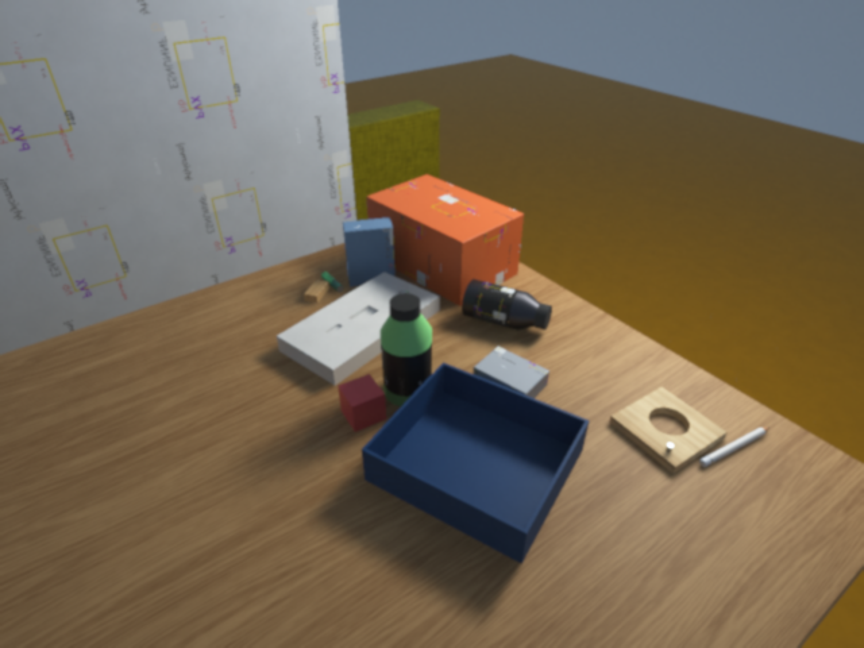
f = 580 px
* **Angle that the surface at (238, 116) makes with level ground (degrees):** 90
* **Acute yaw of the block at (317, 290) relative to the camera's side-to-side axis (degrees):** 75
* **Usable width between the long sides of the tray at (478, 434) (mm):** 131
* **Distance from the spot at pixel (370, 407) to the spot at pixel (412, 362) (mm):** 59
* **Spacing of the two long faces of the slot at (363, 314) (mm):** 18
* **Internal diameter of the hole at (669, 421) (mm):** 38
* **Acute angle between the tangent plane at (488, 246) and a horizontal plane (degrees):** 90
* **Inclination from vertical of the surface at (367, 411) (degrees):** 0
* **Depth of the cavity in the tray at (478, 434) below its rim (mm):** 38
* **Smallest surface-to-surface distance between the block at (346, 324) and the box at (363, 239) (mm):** 6
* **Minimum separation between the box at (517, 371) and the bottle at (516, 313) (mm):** 51
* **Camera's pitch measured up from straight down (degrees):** 54
